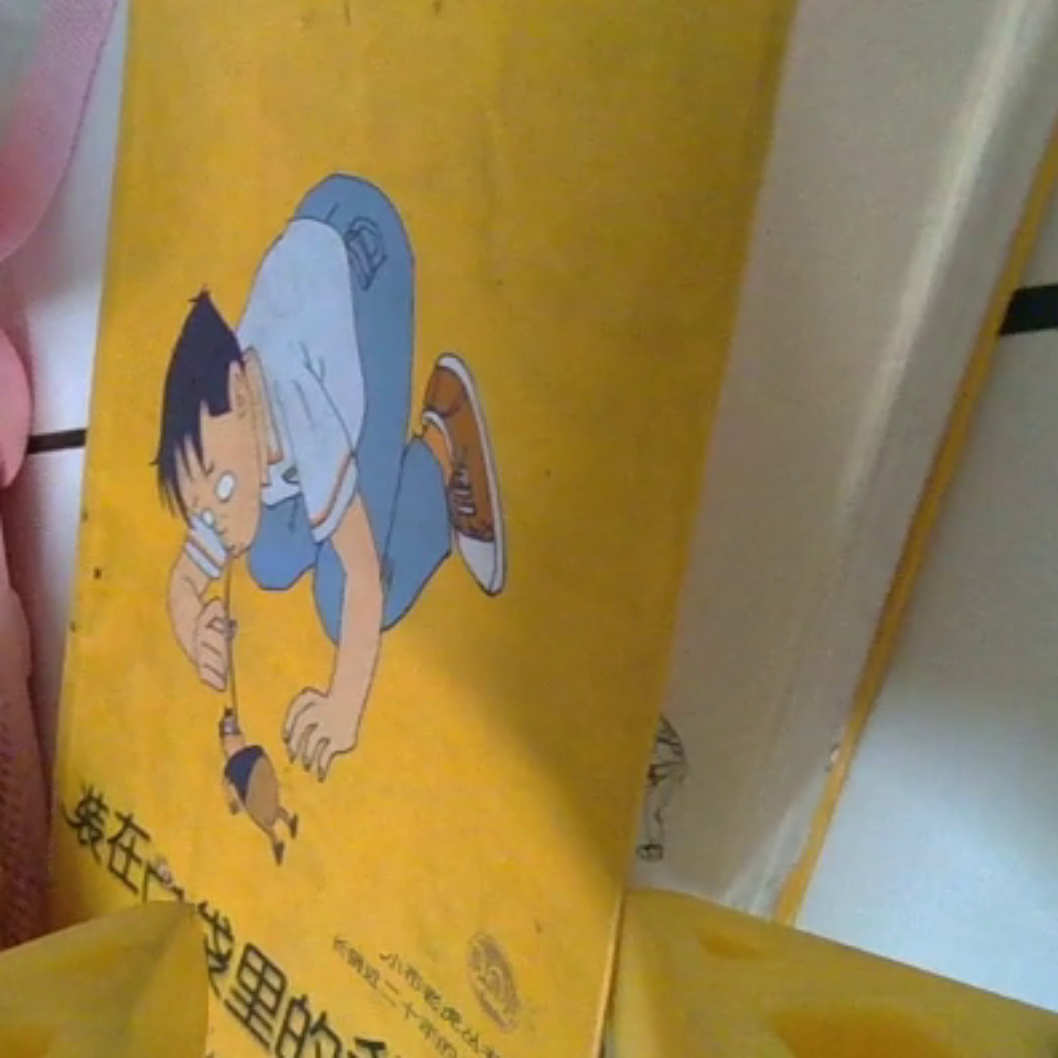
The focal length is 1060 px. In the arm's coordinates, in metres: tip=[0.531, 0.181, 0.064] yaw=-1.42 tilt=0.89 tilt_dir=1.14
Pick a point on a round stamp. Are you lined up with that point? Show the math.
Round stamp: pixel (495, 979)
Going straight down, the gripper lands at: (567, 886)
Gap right in the picture ≈ -0.011 m
Gap up in the picture ≈ -0.013 m
Picture right, in the arm's axes = (cos(yaw), sin(yaw)) = (cos(-1.42), sin(-1.42)) = (0.150, -0.989)
Picture up, in the arm's axes = (-sin(yaw), cos(yaw)) = (0.989, 0.150)
Move = gap right * picture right + gap up * picture up = -0.011 * (0.150, -0.989) + (-0.013) * (0.989, 0.150) = (-0.015, 0.009) m
New position = tip + move = (0.531, 0.181) + (-0.015, 0.009) = (0.516, 0.190) m
Length of the move = sqrt((-0.015)^2 + 0.009^2) = 0.017 m
Lined up (within 0.02 m)? 0.017 < 0.02, so yes
